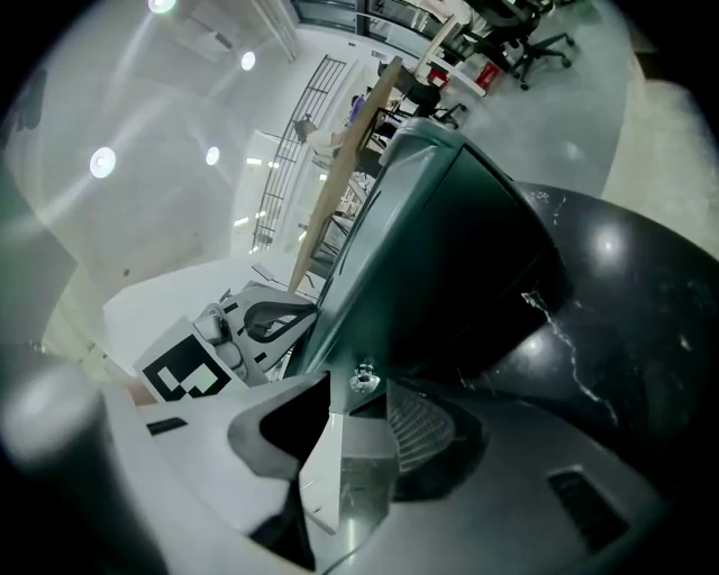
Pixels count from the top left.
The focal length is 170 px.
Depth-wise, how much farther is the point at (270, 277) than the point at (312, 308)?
about 94.5 inches
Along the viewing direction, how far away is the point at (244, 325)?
about 6.2 inches
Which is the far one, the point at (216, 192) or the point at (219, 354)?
the point at (216, 192)
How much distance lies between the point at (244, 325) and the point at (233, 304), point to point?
about 1.0 inches
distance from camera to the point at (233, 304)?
about 6.3 inches
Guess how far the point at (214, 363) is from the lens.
about 4.2 inches
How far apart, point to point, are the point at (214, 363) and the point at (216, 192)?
about 269.5 inches
